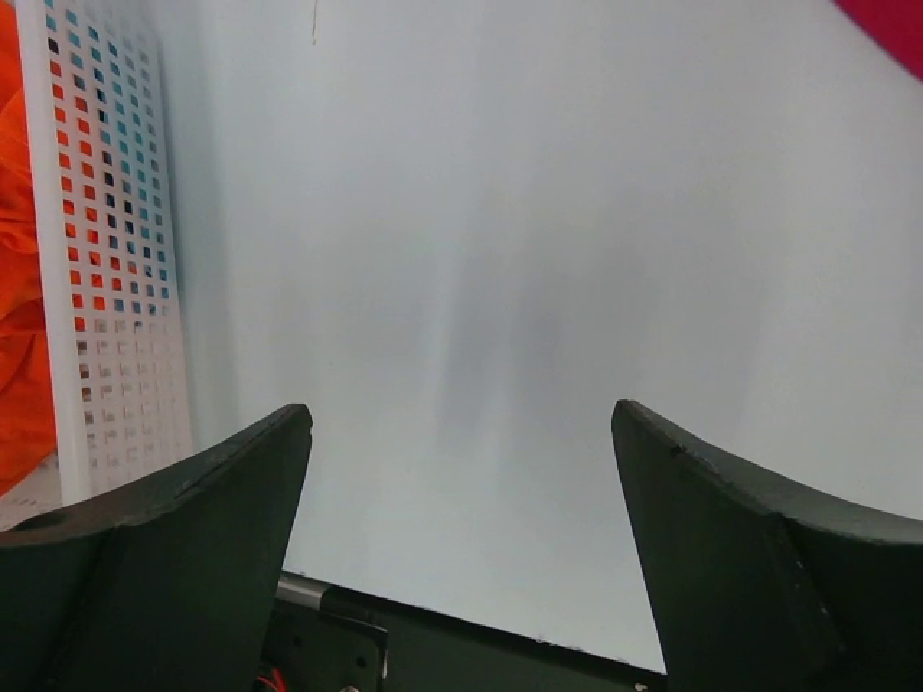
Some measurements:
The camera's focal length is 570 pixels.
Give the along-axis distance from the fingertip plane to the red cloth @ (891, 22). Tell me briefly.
About 16.9 centimeters, forward only.
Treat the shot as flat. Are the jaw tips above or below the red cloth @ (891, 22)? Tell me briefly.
The jaw tips appear below the red cloth @ (891, 22) in the shot.
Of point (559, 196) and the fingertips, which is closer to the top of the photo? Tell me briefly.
Point (559, 196) is nearer the top of the photo than the fingertips.
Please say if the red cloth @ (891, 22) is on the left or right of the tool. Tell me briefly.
Confirmed: right.
